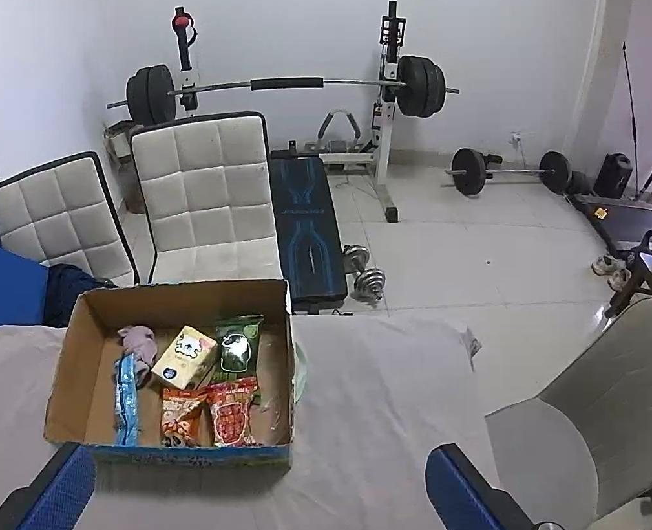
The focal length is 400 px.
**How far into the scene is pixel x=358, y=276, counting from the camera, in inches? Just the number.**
68.3

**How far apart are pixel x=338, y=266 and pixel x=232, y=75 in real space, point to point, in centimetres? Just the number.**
123.7

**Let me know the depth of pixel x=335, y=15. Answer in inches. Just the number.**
72.5

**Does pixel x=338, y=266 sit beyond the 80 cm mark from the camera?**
yes

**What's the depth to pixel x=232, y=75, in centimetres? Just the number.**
201.2

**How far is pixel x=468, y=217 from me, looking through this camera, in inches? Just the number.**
88.1

